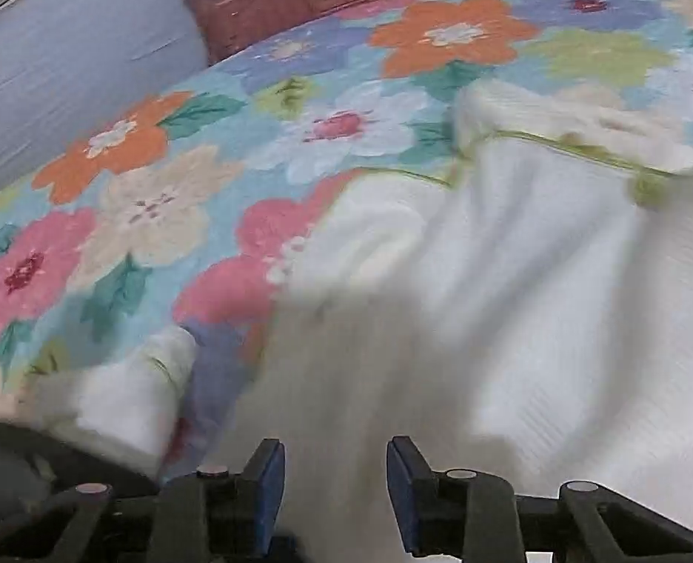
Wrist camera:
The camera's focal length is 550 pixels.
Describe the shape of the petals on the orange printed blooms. Rounded, with softly curved edges
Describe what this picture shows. A black two-jawed gripper is held over white cloth with green edging, which lies on a colorful floral fabric.
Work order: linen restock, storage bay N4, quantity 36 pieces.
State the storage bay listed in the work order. The storage bay listed is N4.
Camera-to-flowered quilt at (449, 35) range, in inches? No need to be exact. 20
